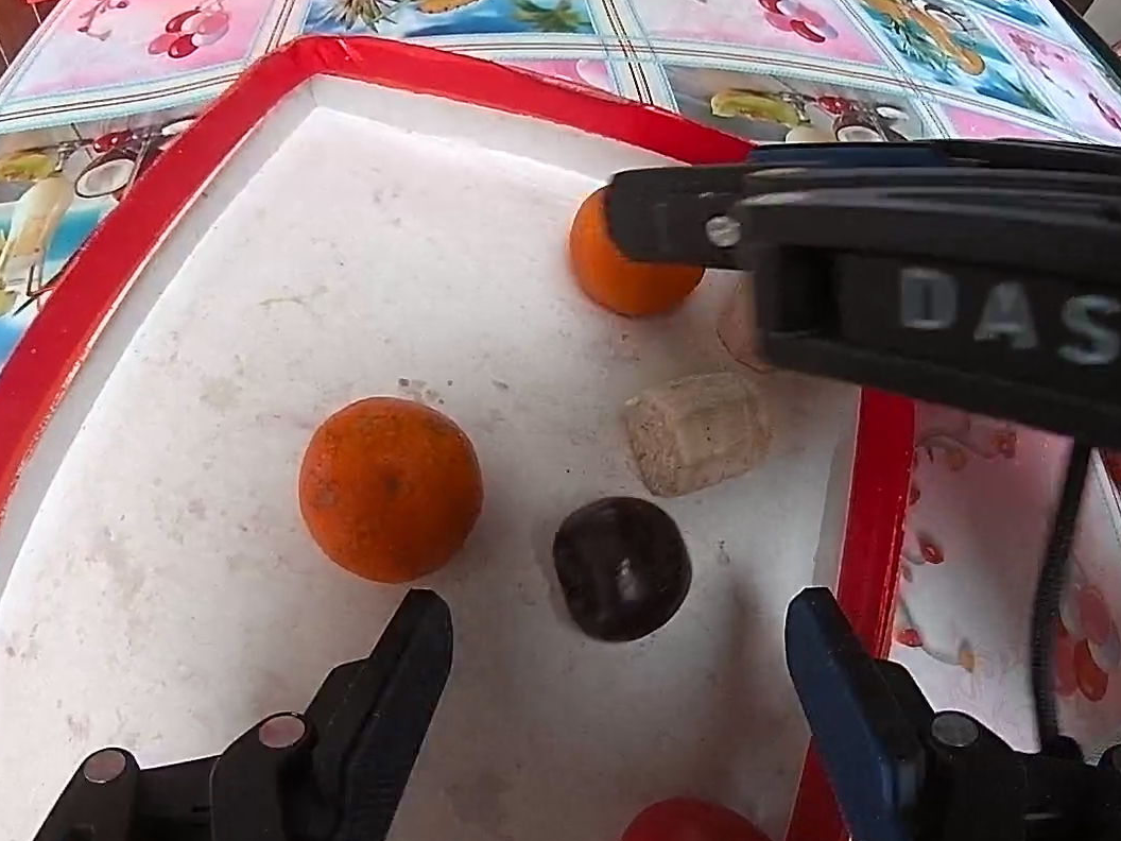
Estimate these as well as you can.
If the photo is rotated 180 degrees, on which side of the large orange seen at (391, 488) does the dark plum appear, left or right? left
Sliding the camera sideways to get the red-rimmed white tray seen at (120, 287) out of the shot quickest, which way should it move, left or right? right
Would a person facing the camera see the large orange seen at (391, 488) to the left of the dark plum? no
